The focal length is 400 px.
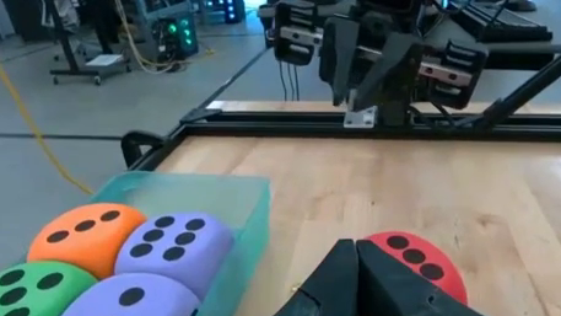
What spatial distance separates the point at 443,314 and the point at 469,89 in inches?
11.99

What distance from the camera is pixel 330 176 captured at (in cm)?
55.8

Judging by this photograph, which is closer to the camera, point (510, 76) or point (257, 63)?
point (510, 76)

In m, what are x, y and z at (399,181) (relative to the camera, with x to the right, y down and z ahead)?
(0.162, 0.032, 0.527)

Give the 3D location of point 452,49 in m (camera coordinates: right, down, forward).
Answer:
(0.140, -0.088, 0.317)

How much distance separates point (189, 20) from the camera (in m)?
4.760

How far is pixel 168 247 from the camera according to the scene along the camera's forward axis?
0.322 m

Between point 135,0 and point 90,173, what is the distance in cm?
253.3

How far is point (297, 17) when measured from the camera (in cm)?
35.4

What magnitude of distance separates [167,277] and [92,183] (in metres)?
2.242

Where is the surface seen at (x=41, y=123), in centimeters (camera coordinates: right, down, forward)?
(-181.6, -25.6, 321.8)

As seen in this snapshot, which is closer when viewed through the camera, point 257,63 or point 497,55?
point 497,55

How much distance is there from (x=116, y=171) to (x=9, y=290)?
2261 mm

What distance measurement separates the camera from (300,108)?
787 mm

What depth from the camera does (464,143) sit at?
0.608m

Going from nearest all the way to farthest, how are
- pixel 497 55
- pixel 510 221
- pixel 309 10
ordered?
pixel 309 10
pixel 510 221
pixel 497 55

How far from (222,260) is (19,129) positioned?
11.187 feet

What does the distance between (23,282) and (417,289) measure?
31.9cm

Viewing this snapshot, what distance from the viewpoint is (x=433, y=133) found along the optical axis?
623mm

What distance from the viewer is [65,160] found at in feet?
8.578

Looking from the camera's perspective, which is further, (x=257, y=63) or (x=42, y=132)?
(x=257, y=63)

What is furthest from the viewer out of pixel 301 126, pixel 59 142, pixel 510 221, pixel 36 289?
pixel 59 142

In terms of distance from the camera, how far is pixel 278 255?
0.422m
